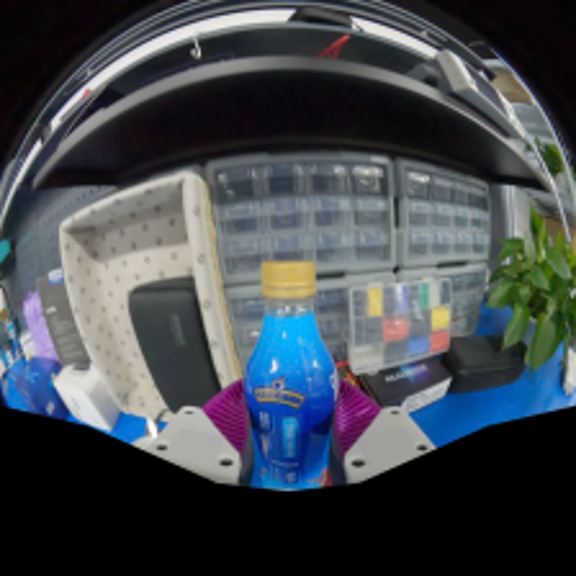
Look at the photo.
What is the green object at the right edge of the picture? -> It is a leafy green plant.
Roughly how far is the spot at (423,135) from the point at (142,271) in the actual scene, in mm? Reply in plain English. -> roughly 518 millimeters
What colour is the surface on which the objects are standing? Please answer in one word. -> Blue
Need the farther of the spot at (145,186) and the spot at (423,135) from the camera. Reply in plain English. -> The spot at (423,135) is further away.
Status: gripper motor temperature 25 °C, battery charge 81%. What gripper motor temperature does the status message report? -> The reported gripper motor temperature is 25 °C.
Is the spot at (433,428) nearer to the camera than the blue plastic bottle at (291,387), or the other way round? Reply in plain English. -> That's the blue plastic bottle at (291,387).
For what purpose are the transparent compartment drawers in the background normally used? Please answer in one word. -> Storage
